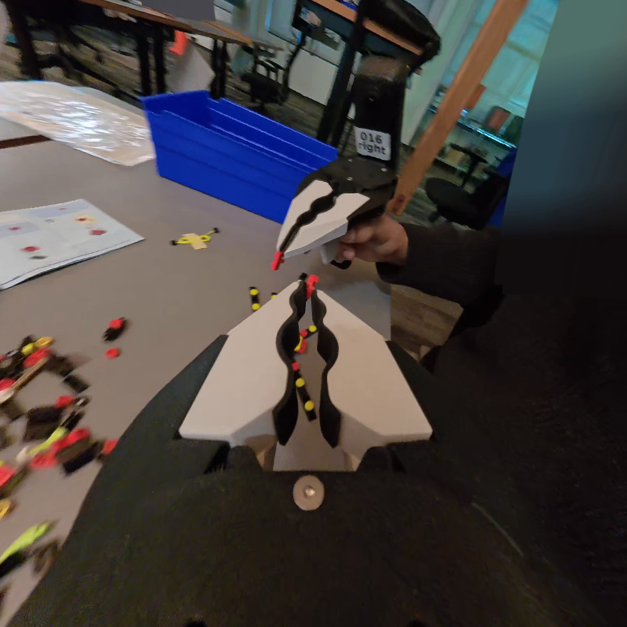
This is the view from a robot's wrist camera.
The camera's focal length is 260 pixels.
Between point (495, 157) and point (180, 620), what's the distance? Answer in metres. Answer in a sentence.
The distance is about 6.669 m.
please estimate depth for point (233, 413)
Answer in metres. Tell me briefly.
Approximately 0.069 m.
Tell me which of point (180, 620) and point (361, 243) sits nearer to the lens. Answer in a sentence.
Point (180, 620) sits closer.
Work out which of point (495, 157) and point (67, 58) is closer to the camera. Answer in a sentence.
I'd say point (67, 58).
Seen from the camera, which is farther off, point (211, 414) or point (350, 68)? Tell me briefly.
Looks like point (350, 68).
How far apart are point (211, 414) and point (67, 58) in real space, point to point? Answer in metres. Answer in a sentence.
I get 3.410 m.
